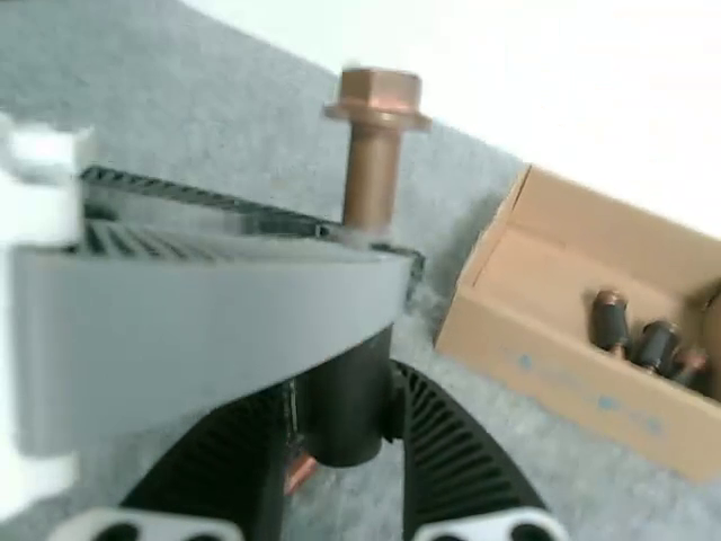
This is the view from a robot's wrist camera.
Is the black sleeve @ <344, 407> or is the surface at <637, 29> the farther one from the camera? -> the surface at <637, 29>
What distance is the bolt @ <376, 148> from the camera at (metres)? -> 0.093 m
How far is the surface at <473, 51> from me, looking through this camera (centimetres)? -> 46.2 cm
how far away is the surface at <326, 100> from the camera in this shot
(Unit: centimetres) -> 50.3 cm
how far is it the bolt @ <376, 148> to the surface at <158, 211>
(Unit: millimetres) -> 44 mm
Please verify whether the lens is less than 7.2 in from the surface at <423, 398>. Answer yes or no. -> yes
